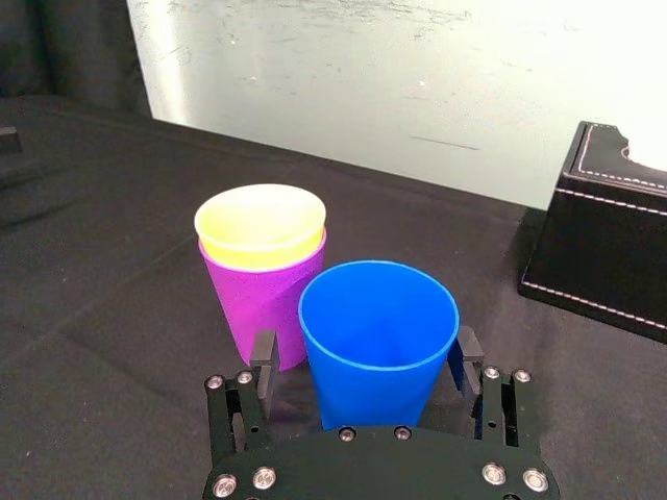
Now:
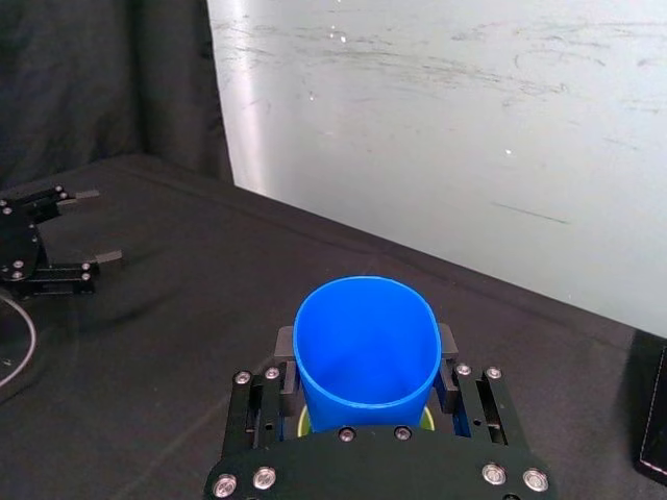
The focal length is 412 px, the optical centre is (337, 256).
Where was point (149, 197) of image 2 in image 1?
[57, 128]
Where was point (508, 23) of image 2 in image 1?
out of view
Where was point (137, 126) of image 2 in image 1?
[39, 64]
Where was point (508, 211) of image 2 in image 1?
[425, 144]
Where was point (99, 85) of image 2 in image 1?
out of view
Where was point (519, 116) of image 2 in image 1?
[430, 46]
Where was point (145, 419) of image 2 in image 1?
[49, 292]
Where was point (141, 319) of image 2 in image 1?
[46, 219]
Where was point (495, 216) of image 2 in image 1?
[414, 149]
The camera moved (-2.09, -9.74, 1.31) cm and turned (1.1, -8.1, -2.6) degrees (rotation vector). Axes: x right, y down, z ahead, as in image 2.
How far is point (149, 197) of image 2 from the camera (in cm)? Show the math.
Match in image 1: (57, 128)
Lens distortion: small
Without the rotation = (57, 128) rotated by (-1.1, 8.1, 2.6) degrees = (142, 136)
Shift in y = 136 - 197 = -61 px
Pixels from centre = 136 - 256 = -120 px
Depth = (focal length * move down - pixels from centre * move ahead) / shift = (412 * (-9.74) - (-120) * 1.31) / (-61) = (-4012.88 - (-157.2)) / (-61) = -3855.68 / (-61) = 63.2 cm
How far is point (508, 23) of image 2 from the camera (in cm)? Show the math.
Match in image 1: out of view, so can't triangulate
Depth ≈ 54.4 cm
